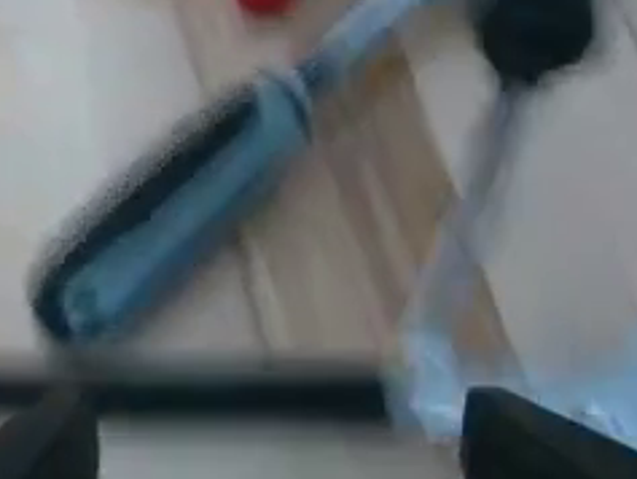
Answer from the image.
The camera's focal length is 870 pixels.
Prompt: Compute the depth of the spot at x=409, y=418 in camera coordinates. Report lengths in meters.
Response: 0.195 m

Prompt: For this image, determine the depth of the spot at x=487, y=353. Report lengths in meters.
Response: 0.208 m

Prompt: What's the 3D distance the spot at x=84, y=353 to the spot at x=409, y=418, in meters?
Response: 0.074 m

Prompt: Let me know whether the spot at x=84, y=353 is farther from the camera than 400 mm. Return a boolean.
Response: False

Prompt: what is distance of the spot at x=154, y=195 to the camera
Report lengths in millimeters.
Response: 192 mm

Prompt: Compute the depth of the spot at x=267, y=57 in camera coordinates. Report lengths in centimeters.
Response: 24.3 cm

